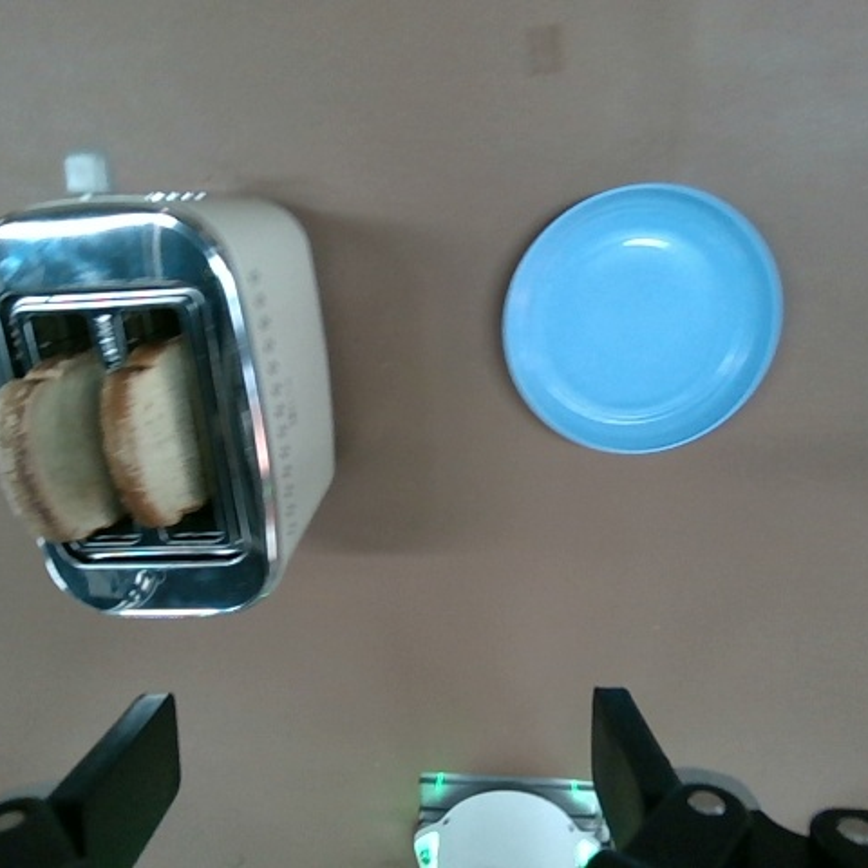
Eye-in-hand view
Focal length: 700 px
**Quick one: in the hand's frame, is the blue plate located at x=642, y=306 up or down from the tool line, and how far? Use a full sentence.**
The TCP, moving up or down in the gripper frame to center on the blue plate located at x=642, y=306, needs to go 131 mm up.

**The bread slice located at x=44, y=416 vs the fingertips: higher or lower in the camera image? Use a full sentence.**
The bread slice located at x=44, y=416 is higher in the camera image.

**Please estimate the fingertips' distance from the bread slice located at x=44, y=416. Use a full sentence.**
From the end effector fingertips to the bread slice located at x=44, y=416 it is 290 mm.

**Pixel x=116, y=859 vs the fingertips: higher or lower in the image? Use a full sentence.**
In the image, pixel x=116, y=859 appears lower than the fingertips.

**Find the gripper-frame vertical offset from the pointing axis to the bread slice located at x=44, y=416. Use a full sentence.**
In gripper coordinates, the vertical correction needed to align with the bread slice located at x=44, y=416 is 57 mm up.

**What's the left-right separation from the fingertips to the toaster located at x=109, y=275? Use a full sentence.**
The side-to-side move that centers the gripper on the toaster located at x=109, y=275 is 160 mm left.

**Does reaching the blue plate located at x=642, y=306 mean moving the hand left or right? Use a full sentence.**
In this image, the blue plate located at x=642, y=306 sits on the gripper's right.

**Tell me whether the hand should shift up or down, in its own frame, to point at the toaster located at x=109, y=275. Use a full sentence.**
To aim directly at the toaster located at x=109, y=275, the end effector must shift, in its own frame, up.

